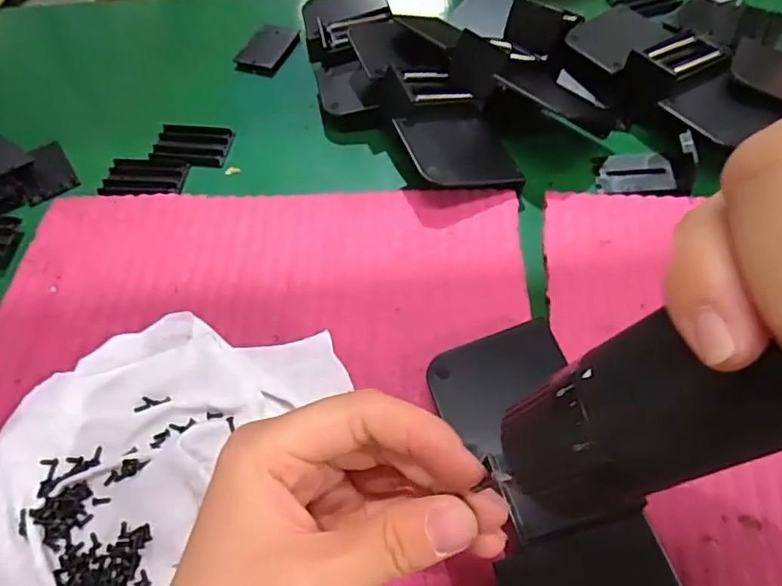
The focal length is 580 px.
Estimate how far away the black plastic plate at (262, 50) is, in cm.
47.6
